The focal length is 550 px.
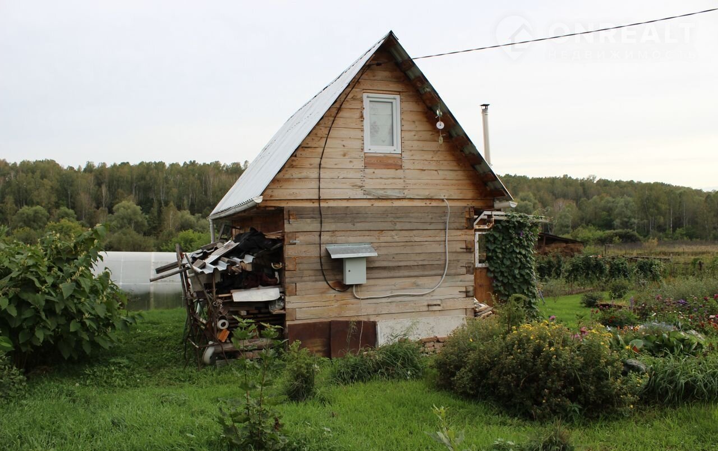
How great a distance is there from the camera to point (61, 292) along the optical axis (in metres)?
8.12

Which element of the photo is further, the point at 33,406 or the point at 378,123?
the point at 378,123

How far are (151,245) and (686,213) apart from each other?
69.6 meters

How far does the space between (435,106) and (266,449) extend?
24.4 ft

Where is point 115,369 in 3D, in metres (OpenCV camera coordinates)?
(-4.01, 2.37, 9.01)

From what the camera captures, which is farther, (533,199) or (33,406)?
(533,199)

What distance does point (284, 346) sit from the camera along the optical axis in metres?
9.89

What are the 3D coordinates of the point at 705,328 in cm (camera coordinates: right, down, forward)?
(627, 186, 988)

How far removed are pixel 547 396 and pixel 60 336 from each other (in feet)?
23.9

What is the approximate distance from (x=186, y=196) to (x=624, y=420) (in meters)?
74.3

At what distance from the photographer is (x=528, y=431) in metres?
5.89

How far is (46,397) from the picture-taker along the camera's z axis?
7.12 metres

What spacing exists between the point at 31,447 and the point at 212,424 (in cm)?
167

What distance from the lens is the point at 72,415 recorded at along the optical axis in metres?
6.19

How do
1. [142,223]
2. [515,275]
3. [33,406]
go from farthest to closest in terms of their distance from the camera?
[142,223] → [515,275] → [33,406]

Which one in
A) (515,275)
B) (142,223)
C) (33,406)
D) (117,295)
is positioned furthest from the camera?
(142,223)

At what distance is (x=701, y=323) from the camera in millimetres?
10102

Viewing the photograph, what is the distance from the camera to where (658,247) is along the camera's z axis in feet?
155

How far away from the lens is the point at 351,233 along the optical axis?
1033 centimetres

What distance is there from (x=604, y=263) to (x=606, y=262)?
12.0 inches

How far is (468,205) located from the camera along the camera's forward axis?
11094mm

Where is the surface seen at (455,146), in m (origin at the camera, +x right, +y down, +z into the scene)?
(1.91, -1.57, 10.88)
